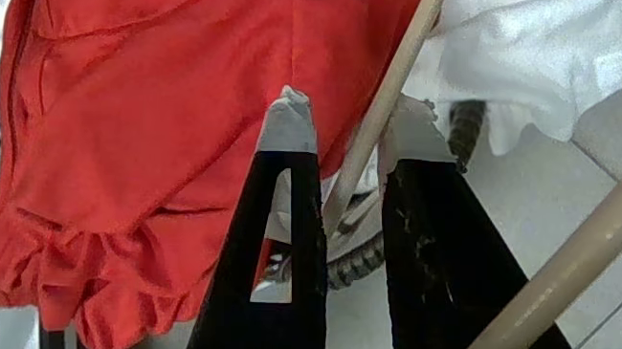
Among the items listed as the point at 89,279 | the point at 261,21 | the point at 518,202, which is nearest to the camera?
the point at 261,21

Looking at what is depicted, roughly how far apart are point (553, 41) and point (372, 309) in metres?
0.414

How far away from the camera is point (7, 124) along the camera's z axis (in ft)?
1.011

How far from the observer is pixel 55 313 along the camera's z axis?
31.4 centimetres

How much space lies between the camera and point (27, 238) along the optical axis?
0.322 metres

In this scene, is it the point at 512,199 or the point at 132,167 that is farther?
the point at 512,199

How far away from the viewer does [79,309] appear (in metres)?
0.327

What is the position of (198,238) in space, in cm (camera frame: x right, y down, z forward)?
(-5.1, 2.9, 28.1)

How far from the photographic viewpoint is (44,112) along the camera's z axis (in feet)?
0.909

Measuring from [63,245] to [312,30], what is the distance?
167 mm

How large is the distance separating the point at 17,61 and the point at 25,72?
0.090 feet

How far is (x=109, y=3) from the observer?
0.859 ft

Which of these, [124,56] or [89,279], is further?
[89,279]

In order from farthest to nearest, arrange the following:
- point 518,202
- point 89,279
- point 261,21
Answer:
1. point 518,202
2. point 89,279
3. point 261,21

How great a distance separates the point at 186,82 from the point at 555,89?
165 mm

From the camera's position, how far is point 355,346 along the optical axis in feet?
2.119

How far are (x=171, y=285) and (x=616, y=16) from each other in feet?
0.801

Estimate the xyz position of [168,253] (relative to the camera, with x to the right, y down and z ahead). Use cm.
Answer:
(-6.7, 3.7, 29.3)

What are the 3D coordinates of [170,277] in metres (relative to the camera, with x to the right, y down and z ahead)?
(-0.067, 0.049, 0.299)

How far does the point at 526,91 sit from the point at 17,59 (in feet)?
0.787

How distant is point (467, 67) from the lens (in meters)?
0.262

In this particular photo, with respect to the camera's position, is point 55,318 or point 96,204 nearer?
point 96,204

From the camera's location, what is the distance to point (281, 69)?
247mm
